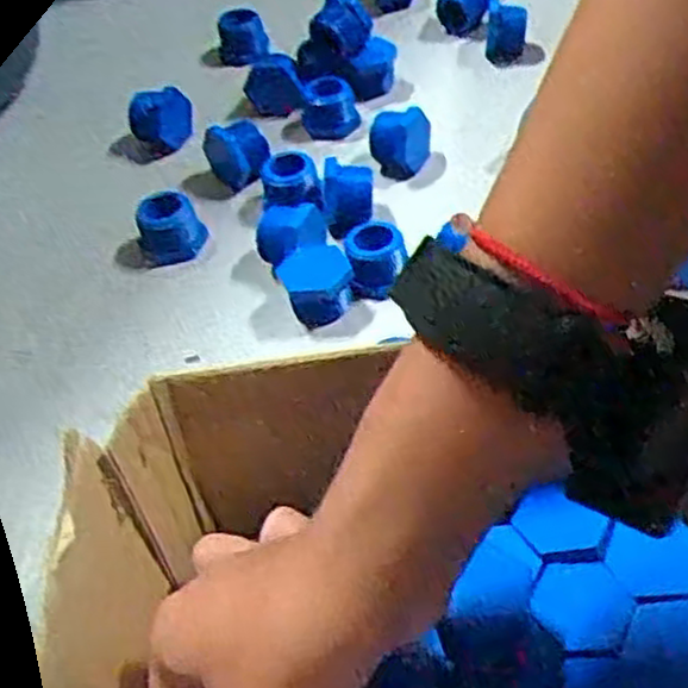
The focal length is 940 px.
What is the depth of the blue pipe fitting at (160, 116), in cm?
60.3
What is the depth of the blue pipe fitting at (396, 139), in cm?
57.1
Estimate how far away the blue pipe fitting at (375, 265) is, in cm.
50.4
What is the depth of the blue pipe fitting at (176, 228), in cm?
53.3
